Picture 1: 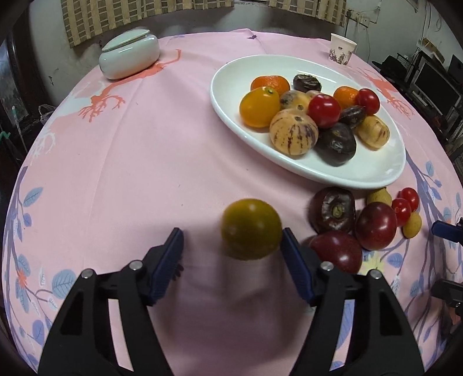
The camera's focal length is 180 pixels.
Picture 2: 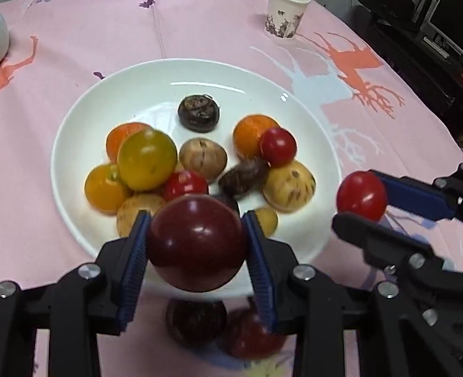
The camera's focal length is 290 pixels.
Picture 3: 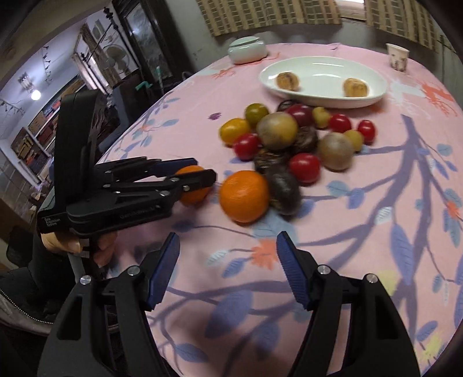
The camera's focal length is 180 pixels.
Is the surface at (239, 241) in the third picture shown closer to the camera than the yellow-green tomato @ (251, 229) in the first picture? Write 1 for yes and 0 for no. 0
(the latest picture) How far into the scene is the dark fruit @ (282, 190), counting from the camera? 13.2 centimeters
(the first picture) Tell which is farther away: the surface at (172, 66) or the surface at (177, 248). the surface at (172, 66)
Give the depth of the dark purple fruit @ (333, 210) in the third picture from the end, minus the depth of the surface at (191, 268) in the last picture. -3.2 centimeters
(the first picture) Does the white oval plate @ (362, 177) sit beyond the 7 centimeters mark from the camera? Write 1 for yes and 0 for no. 1
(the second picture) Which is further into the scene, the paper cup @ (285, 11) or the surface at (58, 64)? the paper cup @ (285, 11)
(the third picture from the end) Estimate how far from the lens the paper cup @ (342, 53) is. 28.3 centimeters
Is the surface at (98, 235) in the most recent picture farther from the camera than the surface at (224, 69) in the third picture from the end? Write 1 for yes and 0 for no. 0
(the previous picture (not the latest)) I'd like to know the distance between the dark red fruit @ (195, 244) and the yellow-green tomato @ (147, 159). 9.3 centimeters
